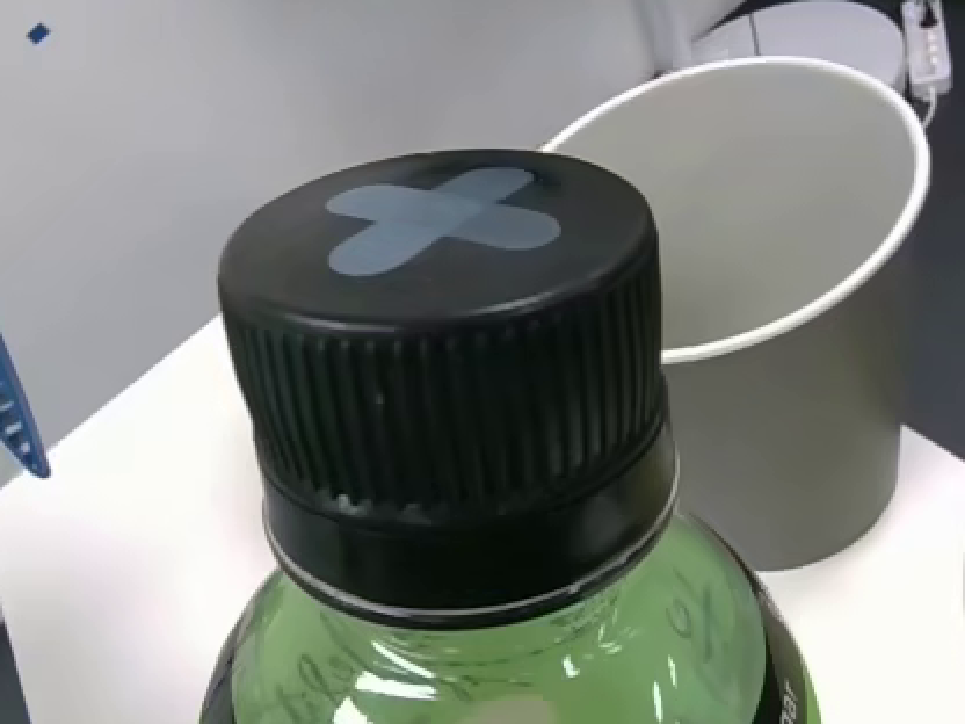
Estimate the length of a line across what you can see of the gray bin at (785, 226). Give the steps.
Actual span ≈ 27.1 cm
Opposite edges: (708, 65), (879, 514)
Apparent span = √((879 - 708)² + (514 - 65)²) = 480 px
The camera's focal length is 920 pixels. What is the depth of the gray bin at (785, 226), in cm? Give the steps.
Distance = focal length × actual span / apparent span = 920 × 27.1 / 480 = 51.9 cm
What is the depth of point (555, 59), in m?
2.04
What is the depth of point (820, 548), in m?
0.54
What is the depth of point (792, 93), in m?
0.47
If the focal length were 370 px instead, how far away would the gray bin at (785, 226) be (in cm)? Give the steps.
Distance = focal length × actual span / apparent span = 370 × 27.1 / 480 = 20.9 cm
